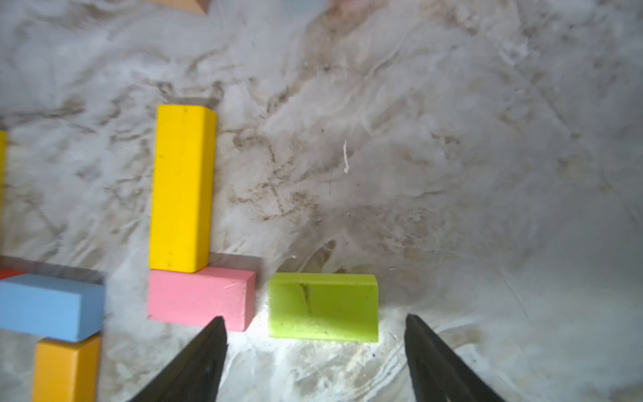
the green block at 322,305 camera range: 12.1cm
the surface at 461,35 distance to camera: 12.8cm
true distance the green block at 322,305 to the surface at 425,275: 6.2cm
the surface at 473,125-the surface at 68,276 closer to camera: the surface at 473,125
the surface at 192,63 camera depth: 14.5cm
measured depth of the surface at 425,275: 13.0cm
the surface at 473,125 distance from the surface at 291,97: 10.6cm
